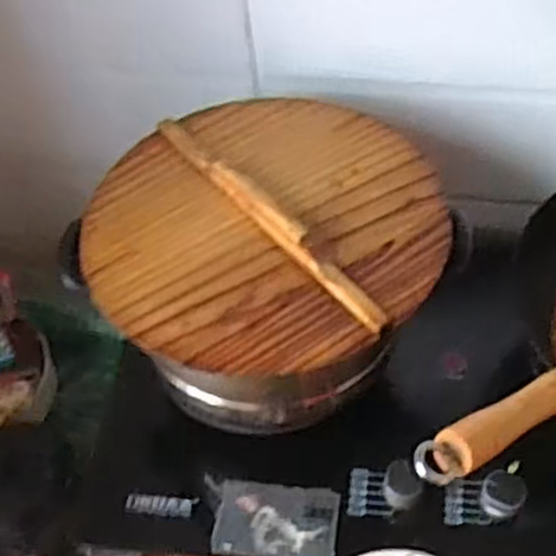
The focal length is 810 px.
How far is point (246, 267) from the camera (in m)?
0.665
